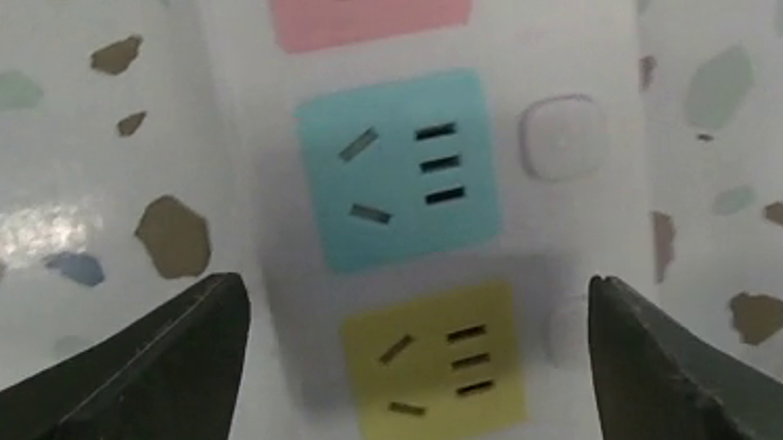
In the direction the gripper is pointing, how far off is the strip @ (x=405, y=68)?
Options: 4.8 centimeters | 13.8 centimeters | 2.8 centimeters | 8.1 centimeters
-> 2.8 centimeters
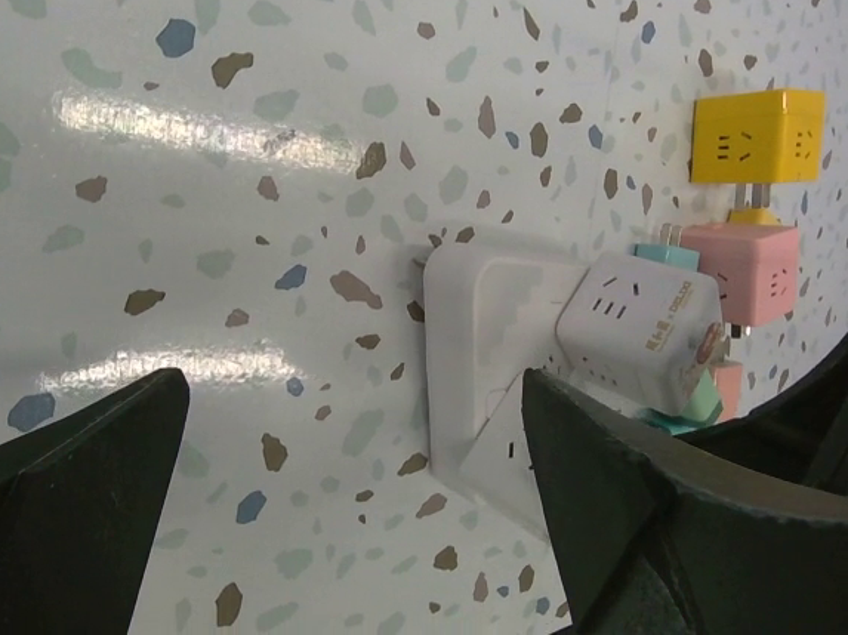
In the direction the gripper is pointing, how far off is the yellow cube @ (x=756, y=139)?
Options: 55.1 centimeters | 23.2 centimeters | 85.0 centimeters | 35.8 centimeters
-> 23.2 centimeters
